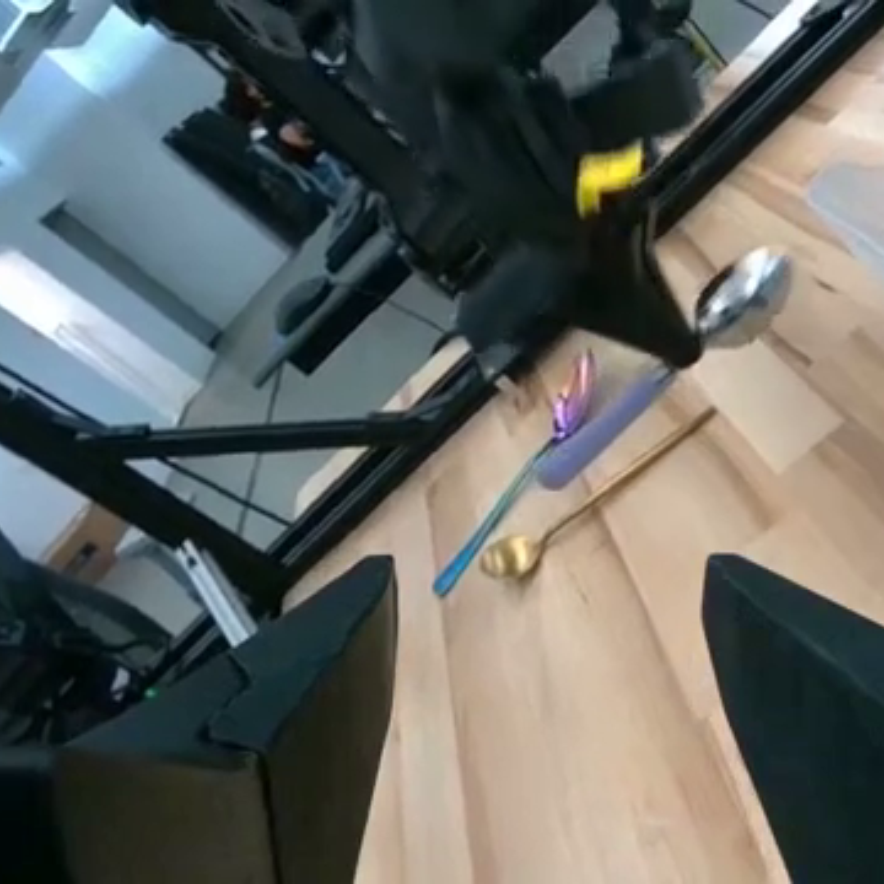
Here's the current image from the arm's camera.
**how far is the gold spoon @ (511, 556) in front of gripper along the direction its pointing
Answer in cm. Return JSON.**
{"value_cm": 36.0}

